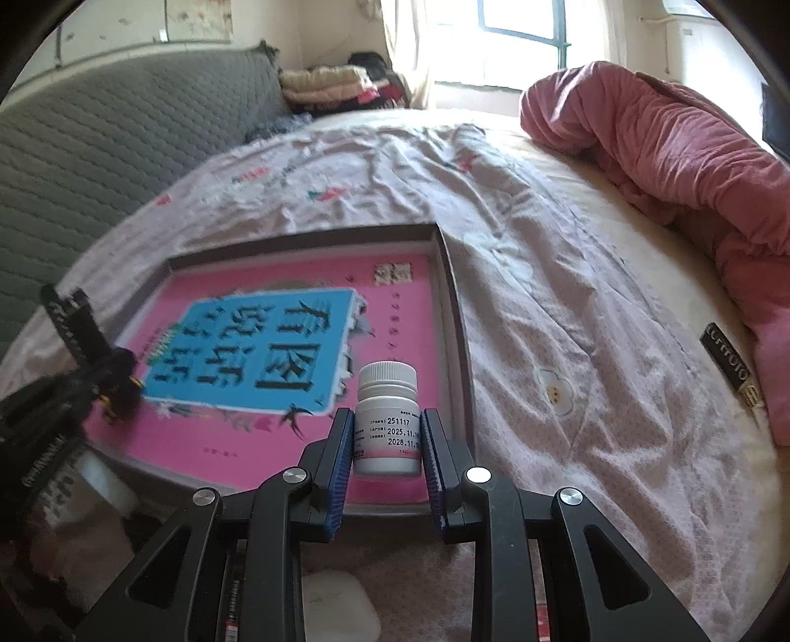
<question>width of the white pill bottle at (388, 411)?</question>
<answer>About 2.4 cm</answer>
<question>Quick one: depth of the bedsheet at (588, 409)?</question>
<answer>About 15.3 cm</answer>
